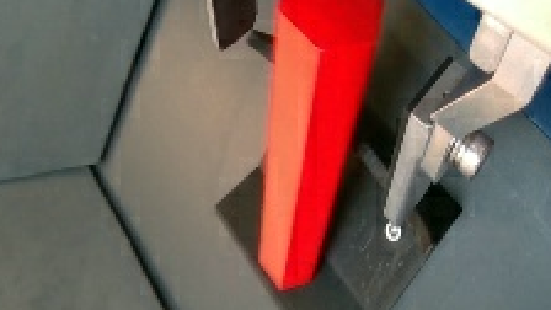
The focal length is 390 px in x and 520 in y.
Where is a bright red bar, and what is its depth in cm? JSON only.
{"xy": [328, 15], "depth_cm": 13.4}
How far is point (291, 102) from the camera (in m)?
0.151
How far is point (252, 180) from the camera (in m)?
0.280
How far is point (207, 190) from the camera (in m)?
0.324
